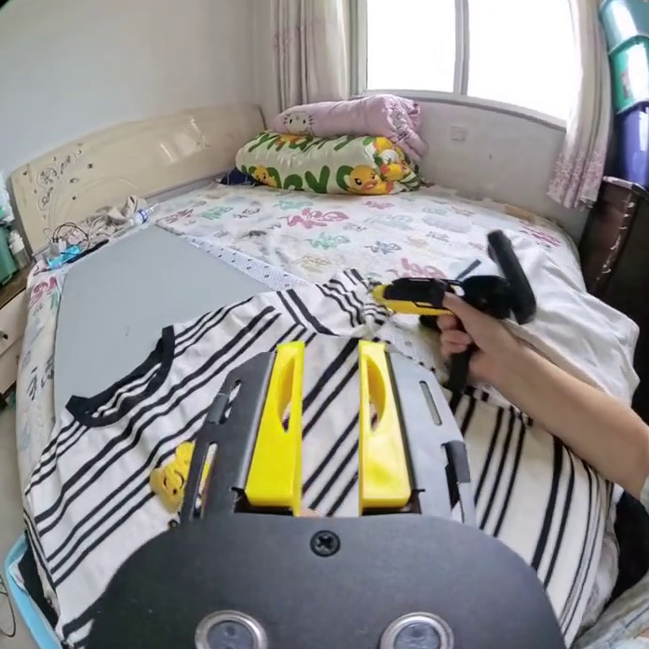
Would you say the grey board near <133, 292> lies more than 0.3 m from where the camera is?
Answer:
Yep.
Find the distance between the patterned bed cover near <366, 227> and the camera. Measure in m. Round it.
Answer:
I'd estimate 1.01 m.
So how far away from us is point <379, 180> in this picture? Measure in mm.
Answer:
Point <379, 180> sits about 1441 mm away.
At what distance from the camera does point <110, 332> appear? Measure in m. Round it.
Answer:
I'd say 0.56 m.
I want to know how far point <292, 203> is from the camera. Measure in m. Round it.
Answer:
About 1.35 m from the camera.
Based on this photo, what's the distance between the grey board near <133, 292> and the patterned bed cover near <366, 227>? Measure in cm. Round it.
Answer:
About 88 cm apart.
